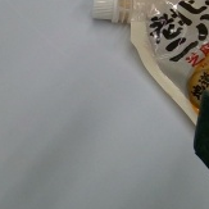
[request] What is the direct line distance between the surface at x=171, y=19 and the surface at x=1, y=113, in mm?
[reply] 130 mm
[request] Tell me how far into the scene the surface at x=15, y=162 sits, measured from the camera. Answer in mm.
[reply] 167 mm
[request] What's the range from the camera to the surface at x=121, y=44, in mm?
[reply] 198 mm
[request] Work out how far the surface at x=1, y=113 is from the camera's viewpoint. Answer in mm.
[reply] 176 mm
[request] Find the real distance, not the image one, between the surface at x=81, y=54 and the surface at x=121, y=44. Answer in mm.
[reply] 29 mm
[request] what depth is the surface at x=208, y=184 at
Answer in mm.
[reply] 173 mm
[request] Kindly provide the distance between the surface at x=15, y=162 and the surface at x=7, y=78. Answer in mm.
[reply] 57 mm
